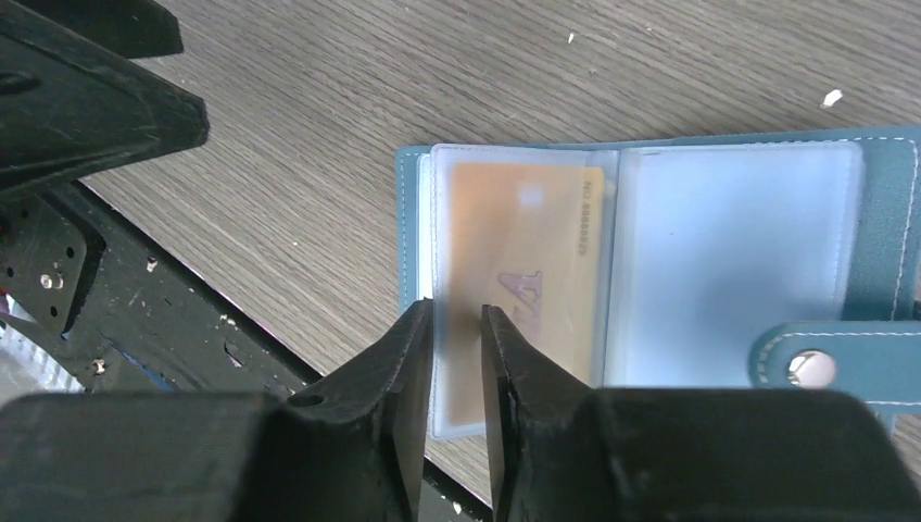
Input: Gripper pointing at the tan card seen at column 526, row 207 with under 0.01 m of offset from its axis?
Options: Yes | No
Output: No
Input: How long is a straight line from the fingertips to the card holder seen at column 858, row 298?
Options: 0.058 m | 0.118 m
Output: 0.118 m
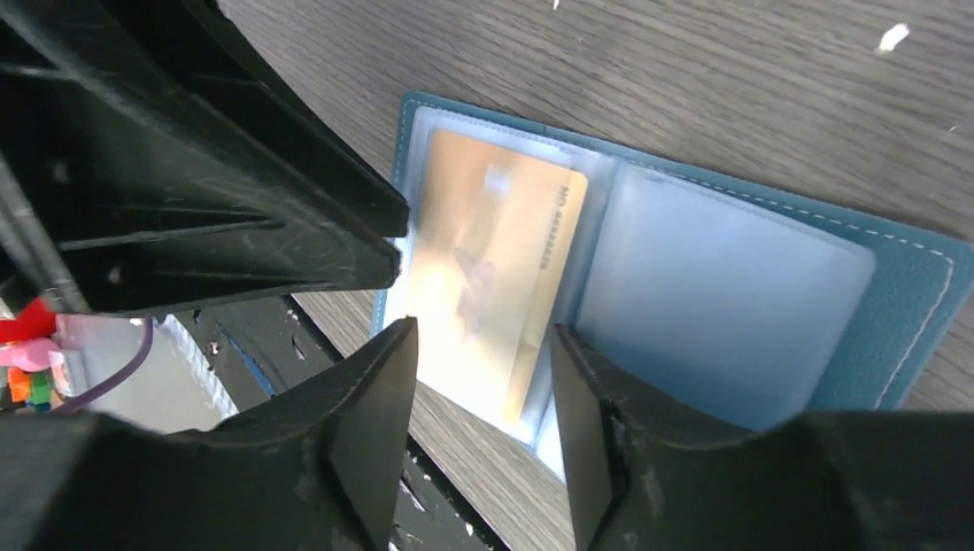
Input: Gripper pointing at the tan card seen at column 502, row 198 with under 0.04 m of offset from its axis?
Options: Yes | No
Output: Yes
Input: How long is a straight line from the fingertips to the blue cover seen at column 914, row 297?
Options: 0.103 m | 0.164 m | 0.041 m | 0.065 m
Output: 0.103 m
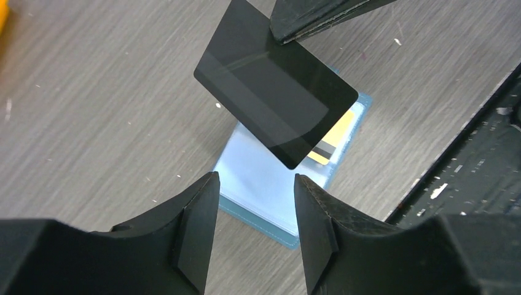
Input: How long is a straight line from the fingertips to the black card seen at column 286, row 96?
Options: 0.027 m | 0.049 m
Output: 0.049 m
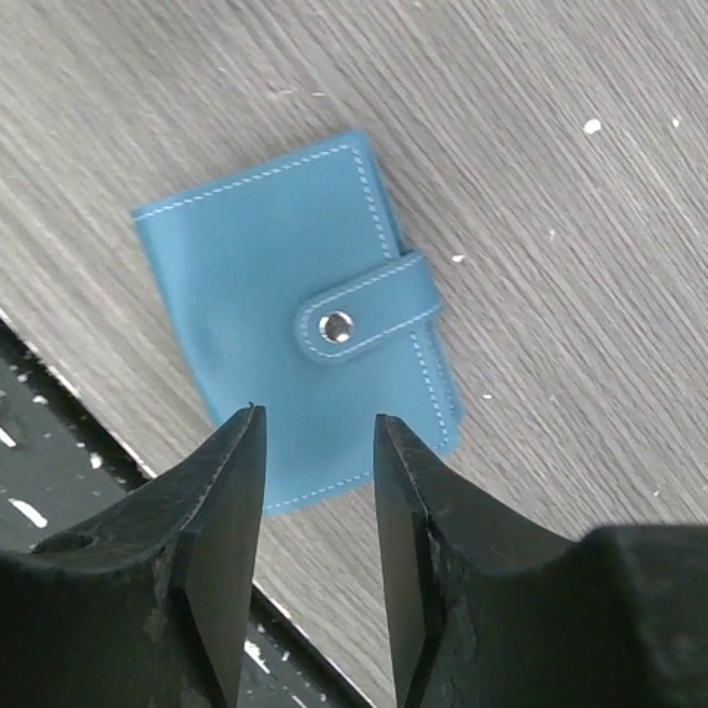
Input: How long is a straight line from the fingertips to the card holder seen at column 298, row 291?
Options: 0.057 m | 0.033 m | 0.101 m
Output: 0.057 m
